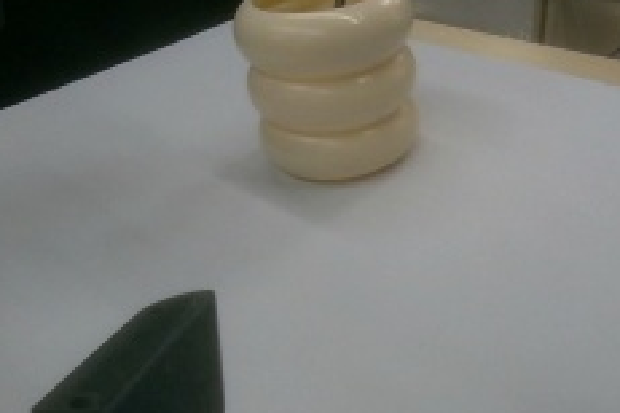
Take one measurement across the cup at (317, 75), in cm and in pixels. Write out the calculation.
Actual size ≈ 9.7 cm
Edges: (247, 79), (414, 71)
Apparent size = √((414 - 247)² + (79 - 71)²) = 167 px
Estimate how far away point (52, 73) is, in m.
0.58
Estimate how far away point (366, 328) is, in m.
0.27
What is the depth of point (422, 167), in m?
0.36
